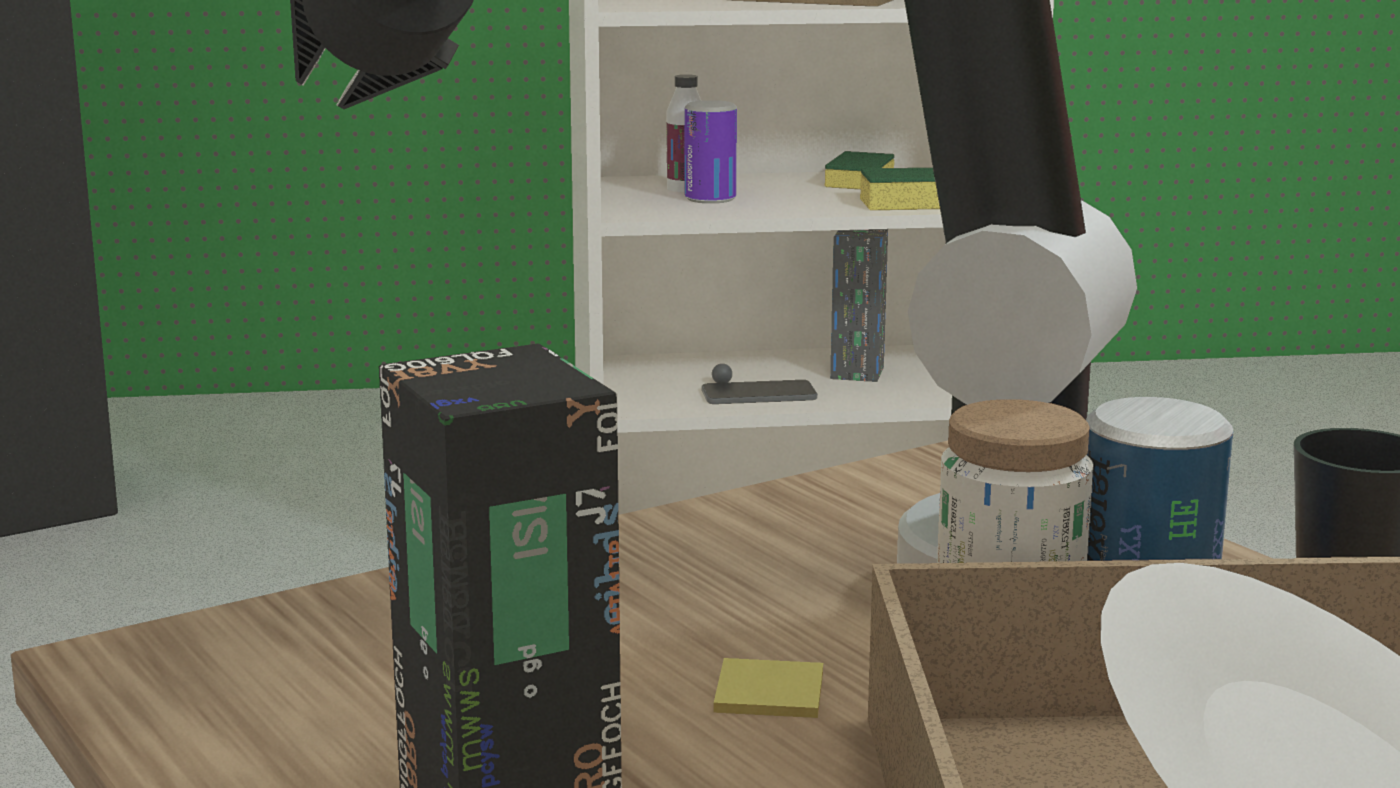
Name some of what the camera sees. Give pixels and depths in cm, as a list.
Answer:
- tile (769, 688): 88.8 cm

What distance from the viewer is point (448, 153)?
3353 millimetres

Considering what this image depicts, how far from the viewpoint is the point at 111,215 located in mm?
3311

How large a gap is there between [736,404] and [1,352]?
3.416 ft

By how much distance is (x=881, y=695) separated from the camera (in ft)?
2.69

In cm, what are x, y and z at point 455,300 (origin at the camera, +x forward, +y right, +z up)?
(343.2, -43.1, 16.5)

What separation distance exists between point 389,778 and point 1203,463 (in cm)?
38.2

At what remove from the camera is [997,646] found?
33.64 inches

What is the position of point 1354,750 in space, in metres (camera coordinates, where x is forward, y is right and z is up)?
(0.708, 0.238, -0.130)

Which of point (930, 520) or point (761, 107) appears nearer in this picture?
point (930, 520)

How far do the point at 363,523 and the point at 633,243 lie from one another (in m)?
0.58

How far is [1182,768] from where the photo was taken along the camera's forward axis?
61.6 centimetres

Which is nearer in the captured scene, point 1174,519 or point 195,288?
point 1174,519

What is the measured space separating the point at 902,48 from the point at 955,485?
1845mm

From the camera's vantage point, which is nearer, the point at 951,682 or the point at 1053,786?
the point at 1053,786

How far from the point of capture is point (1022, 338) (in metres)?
0.92

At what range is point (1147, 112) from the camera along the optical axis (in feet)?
11.45

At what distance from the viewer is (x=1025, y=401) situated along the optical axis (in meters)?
0.90
